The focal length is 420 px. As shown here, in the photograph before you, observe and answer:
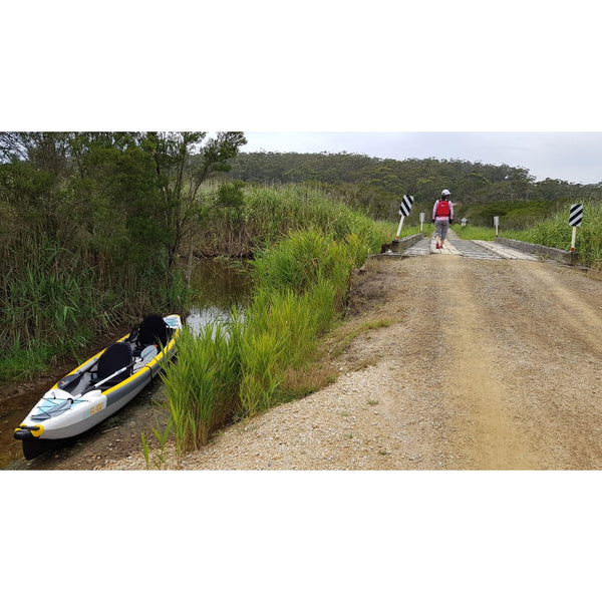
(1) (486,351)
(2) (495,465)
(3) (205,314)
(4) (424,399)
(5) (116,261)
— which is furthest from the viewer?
(3) (205,314)

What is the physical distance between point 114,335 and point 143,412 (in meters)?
3.22

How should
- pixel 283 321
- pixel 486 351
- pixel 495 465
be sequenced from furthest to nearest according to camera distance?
1. pixel 283 321
2. pixel 486 351
3. pixel 495 465

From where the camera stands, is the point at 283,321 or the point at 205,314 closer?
the point at 283,321

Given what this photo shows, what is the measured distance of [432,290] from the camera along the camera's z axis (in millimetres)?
7414

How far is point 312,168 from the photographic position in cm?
2102

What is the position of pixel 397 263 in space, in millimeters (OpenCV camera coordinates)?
(2202, -856, 9641)

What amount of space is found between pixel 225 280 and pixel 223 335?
29.0 ft

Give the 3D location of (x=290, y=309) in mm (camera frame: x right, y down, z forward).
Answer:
(-155, 125, 6219)

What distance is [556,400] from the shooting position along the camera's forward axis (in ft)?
12.7

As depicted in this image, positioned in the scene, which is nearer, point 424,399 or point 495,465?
point 495,465

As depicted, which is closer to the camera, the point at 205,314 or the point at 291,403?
the point at 291,403

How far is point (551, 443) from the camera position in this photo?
327cm

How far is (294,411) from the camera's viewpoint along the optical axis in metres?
4.12

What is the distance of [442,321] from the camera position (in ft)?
19.5

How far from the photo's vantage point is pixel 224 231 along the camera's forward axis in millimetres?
15273

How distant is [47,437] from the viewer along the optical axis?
4895mm

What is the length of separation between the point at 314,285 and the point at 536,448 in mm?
5620

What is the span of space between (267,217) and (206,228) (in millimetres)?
3312

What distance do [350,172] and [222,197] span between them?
1437 cm

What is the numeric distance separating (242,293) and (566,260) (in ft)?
27.4

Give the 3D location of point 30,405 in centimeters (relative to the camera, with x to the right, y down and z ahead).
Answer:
(-399, 155, 625)

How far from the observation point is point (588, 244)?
33.7 ft
